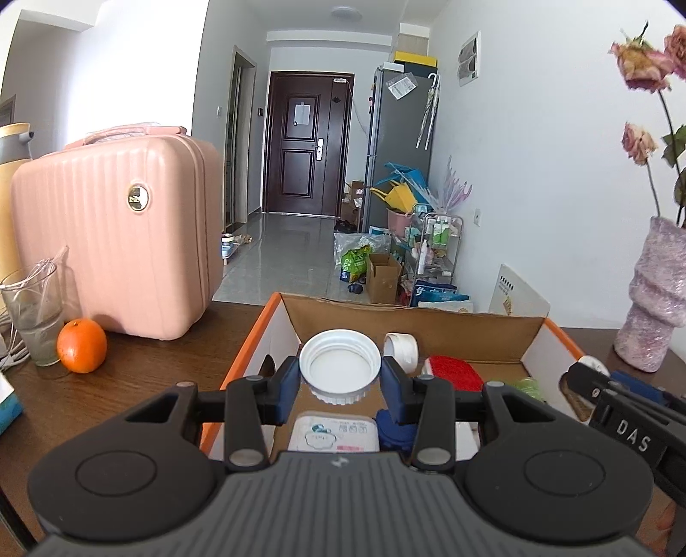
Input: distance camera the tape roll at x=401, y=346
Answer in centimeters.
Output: Looks like 31.4 centimeters.
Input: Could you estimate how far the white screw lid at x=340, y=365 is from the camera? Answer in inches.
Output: 5.5 inches from the camera.
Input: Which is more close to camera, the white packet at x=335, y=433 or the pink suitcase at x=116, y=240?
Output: Pretty sure it's the white packet.
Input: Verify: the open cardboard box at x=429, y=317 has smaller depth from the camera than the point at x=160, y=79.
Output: Yes.
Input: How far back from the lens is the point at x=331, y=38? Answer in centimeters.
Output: Depth: 330.5 centimeters.
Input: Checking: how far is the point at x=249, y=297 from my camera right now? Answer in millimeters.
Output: The depth is 2130 millimeters.
